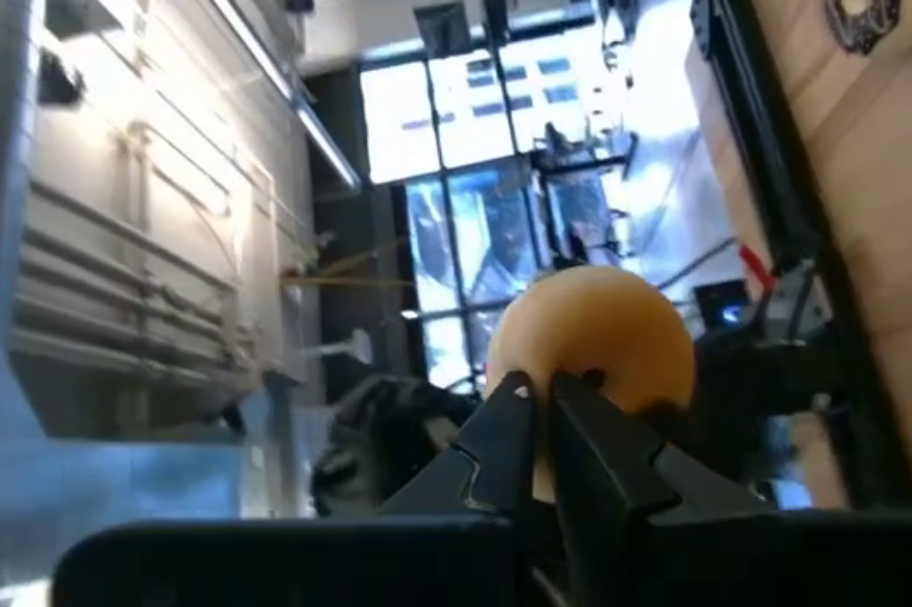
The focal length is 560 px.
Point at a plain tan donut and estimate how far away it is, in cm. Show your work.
Position in the image: (590, 319)
Edges: (501, 323), (692, 351)
Span in pixels = √((692 - 501)² + (351 - 323)²) = 193 px
Real span ≈ 3.9 cm
Depth = focal length × real span / span in pixels = 560 × 3.9 / 193 = 11.3 cm
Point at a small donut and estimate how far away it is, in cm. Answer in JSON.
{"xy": [876, 26], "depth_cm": 30.2}
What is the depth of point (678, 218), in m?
3.280
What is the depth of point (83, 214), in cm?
253.7
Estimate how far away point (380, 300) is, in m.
4.553
